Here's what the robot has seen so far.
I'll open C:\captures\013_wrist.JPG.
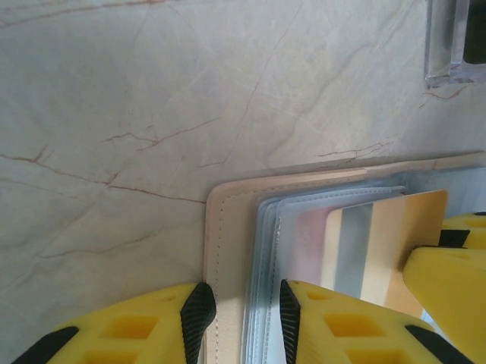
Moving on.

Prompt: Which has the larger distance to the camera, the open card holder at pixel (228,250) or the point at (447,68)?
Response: the point at (447,68)

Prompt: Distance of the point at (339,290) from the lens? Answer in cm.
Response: 11.1cm

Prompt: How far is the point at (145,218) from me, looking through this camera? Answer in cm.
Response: 7.5cm

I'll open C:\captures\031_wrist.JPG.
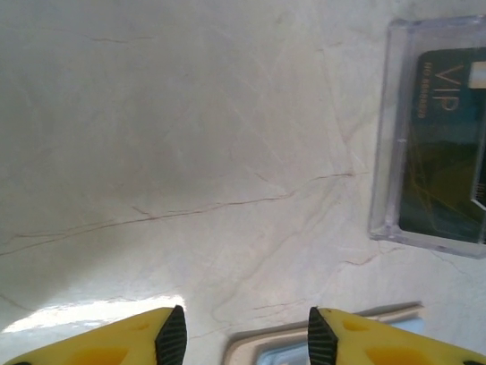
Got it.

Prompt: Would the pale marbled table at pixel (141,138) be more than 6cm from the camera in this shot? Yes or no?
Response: yes

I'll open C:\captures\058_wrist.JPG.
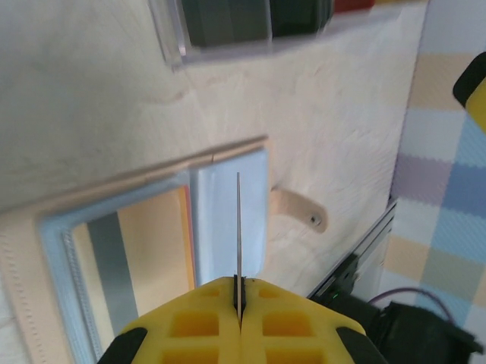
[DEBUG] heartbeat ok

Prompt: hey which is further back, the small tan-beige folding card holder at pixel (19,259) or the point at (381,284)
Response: the point at (381,284)

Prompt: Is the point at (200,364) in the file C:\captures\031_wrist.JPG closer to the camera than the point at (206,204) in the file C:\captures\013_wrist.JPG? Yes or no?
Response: no

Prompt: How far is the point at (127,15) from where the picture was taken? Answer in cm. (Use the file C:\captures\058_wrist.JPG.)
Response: 11.6cm

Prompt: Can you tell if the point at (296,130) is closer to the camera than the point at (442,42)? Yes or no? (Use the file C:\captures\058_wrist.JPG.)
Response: yes

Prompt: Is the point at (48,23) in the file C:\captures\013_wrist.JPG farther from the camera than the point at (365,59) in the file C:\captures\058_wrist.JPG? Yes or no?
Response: no

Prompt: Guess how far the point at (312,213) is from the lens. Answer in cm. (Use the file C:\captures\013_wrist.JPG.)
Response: 9.5cm

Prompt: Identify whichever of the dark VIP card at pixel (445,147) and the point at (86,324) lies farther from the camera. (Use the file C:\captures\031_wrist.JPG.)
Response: the dark VIP card at pixel (445,147)

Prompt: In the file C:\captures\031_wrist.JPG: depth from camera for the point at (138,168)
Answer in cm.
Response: 10.9cm

